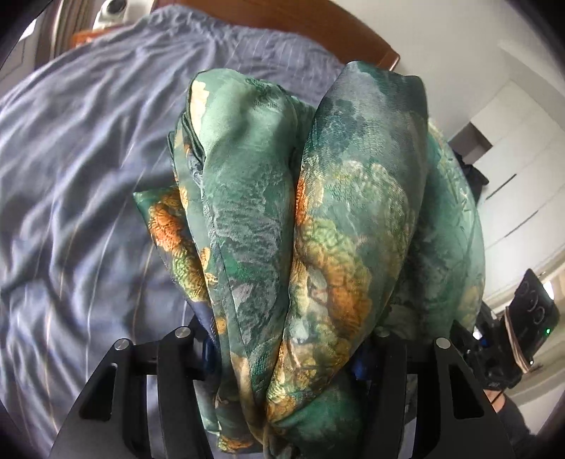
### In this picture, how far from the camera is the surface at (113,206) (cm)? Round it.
The depth is 17 cm.

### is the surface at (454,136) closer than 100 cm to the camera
no

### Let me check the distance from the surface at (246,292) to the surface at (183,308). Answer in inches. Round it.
Straight line: 5 in.

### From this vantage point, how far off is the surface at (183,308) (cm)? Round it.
Looks like 17 cm.

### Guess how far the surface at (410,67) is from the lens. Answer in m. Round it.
Depth: 1.13 m.

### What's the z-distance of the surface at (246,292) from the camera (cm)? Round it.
The camera is 7 cm from the surface at (246,292).

